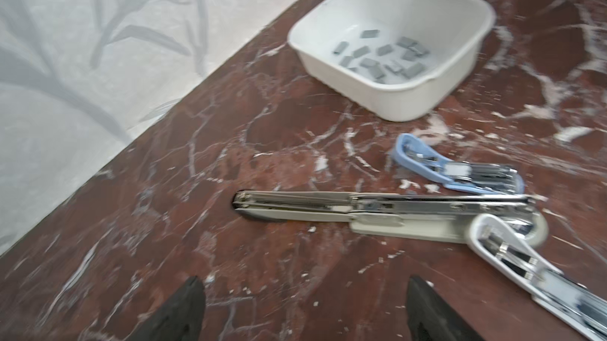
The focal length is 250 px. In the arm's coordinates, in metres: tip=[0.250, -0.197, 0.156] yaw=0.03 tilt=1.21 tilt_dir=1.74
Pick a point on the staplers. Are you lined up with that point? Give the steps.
Staplers: at (374, 210)
Where the gripper would land if lowered straight down: (365, 339)
Offset right in the picture ≈ 0.027 m
Offset up in the picture ≈ 0.085 m
Picture right, in the arm's axes = (cos(yaw), sin(yaw)) = (cos(0.03), sin(0.03)) = (1.000, 0.030)
Picture up, in the arm's axes = (-sin(yaw), cos(yaw)) = (-0.030, 1.000)
Move = offset right × picture right + offset up × picture up = 0.027 × (1.000, 0.030) + 0.085 × (-0.030, 1.000) = (0.024, 0.086) m
Target = tip + move = (0.250, -0.197) + (0.024, 0.086) = (0.274, -0.111) m
Distance to move = √(0.024² + 0.086²) = 0.089 m
Lined up (within 0.02 m)? 0.089 ≥ 0.02, so no
